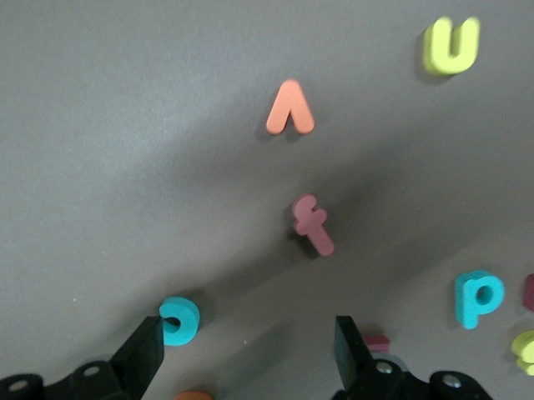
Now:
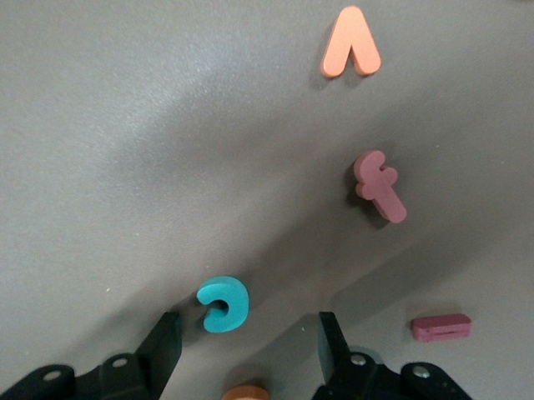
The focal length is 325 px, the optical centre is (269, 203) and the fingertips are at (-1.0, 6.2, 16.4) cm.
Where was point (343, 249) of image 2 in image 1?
[282, 276]
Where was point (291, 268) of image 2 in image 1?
[238, 290]
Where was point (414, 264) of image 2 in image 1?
[342, 291]
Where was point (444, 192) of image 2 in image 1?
[367, 231]
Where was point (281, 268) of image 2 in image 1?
[229, 290]
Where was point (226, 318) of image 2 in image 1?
[177, 333]
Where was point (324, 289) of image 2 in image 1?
[266, 309]
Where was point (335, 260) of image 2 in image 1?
[275, 284]
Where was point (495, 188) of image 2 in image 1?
[412, 230]
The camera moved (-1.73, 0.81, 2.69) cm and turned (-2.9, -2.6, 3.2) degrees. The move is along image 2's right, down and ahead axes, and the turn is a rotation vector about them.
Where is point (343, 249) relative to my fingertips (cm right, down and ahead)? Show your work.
Match in image 1: (282, 276)
Lens distortion: small
Without the rotation = (282, 276) rotated by (2.9, 2.6, -3.2) degrees = (300, 258)
Shift in x = 300 - 343 = -43 px
Pixels from centre = 300 - 269 = 31 px
Depth = (focal length * move right - pixels from centre * move ahead) / shift = (325 * (-1.73) - 31 * 2.69) / (-43) = (-562.25 - 83.39) / (-43) = -645.64 / (-43) = 15.0 cm
Right of the camera = (x - centre x) * depth / focal length = (343 - 269) * 15.0 / 325 = 3.4 cm
Down from the camera = (y - centre y) * depth / focal length = (249 - 203) * 15.0 / 325 = 2.1 cm
From the fingertips = (right, down, depth) - fingertips = (3.4, 2.1, 15.0) - (-1.0, 6.2, 16.4) = (4.4, -4.1, -1.4) cm
If I closed now, would that point be between the fingertips? no
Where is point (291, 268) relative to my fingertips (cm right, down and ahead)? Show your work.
Match in image 1: (238, 290)
Lens distortion: small
Without the rotation = (238, 290) rotated by (2.9, 2.6, -3.2) degrees = (257, 274)
Shift in x = 257 - 291 = -34 px
Pixels from centre = 257 - 269 = -12 px
Depth = (focal length * move right - pixels from centre * move ahead) / shift = (325 * (-1.73) - (-12) * 2.69) / (-34) = (-562.25 - (-32.28)) / (-34) = -529.97 / (-34) = 15.6 cm
Right of the camera = (x - centre x) * depth / focal length = (291 - 269) * 15.6 / 325 = 1.1 cm
Down from the camera = (y - centre y) * depth / focal length = (268 - 203) * 15.6 / 325 = 3.1 cm
From the fingertips = (right, down, depth) - fingertips = (1.1, 3.1, 15.6) - (-1.0, 6.2, 16.4) = (2.1, -3.1, -0.8) cm
If I closed now, would that point be between the fingertips? no
